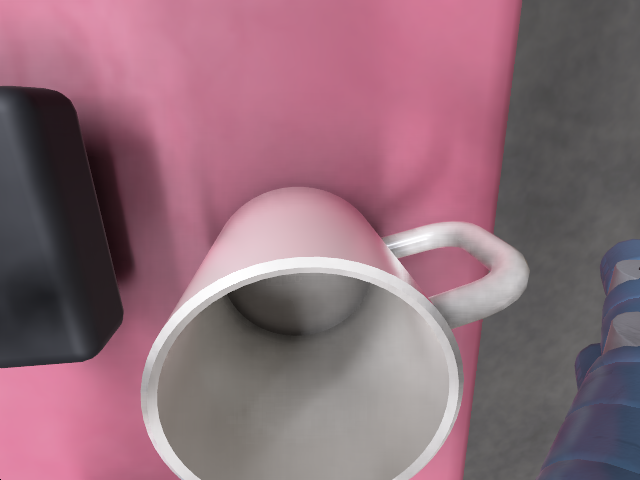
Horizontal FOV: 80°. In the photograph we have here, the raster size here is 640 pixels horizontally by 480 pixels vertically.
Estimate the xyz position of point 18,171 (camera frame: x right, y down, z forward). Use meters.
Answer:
(-0.094, -0.021, 0.118)

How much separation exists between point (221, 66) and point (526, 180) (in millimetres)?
1014

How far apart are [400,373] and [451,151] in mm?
104

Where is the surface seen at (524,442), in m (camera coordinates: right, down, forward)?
(0.699, 0.692, 1.303)

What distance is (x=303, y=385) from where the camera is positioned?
164mm

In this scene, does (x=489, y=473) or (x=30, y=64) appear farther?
(x=489, y=473)

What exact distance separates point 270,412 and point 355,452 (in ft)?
0.120

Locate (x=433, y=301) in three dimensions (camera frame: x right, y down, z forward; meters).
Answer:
(0.034, 0.018, 0.113)

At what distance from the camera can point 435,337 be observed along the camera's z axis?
0.103 meters

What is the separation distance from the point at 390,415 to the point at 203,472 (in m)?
0.062

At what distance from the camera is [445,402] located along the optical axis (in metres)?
0.107

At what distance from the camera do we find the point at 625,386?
0.185 ft

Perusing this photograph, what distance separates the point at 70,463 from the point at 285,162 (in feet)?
0.706

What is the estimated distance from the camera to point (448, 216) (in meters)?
0.190

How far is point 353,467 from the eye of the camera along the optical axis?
12.5cm

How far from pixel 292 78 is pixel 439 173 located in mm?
80

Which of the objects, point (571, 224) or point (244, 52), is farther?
point (571, 224)

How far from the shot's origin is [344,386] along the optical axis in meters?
0.158

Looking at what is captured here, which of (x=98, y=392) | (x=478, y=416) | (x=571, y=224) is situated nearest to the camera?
(x=98, y=392)

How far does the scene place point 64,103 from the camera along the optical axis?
0.133 meters

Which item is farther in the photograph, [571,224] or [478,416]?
[478,416]

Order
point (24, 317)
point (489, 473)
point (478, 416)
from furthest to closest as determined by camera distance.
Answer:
point (489, 473)
point (478, 416)
point (24, 317)

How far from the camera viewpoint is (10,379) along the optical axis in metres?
0.200
